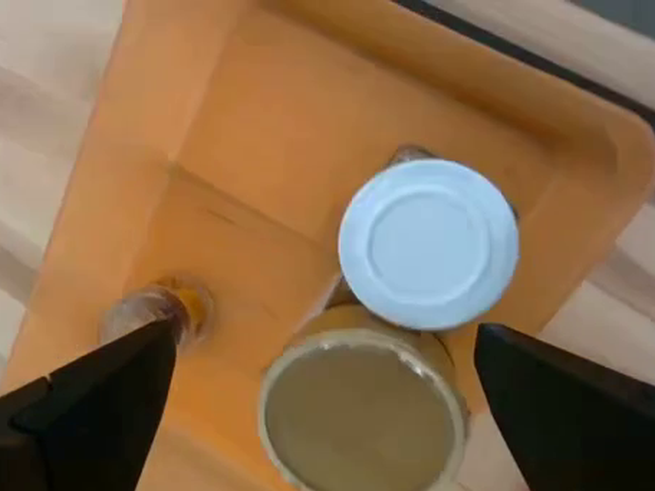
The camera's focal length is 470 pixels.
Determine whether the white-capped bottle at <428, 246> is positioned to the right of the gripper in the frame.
Yes
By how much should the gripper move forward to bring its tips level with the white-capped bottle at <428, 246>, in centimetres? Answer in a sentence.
The forward distance from the fingertips along the gripper's pointing direction to the white-capped bottle at <428, 246> is 1.7 cm.
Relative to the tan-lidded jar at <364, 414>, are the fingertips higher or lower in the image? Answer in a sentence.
The fingertips are higher in the image.
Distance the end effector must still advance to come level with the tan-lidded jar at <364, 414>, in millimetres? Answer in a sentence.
Ignoring sideways offset, the tan-lidded jar at <364, 414> is ahead of the fingertips along the gripper's pointing direction by 11 mm.
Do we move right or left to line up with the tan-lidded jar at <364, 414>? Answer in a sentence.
With respect to the fingers, the tan-lidded jar at <364, 414> is located on the right.
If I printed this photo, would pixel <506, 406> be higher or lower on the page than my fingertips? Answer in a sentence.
Pixel <506, 406> is lower in the photo.
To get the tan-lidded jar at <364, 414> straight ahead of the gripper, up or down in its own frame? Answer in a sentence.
For pointing at the tan-lidded jar at <364, 414>, the required vertical shift in the gripper's frame is down.
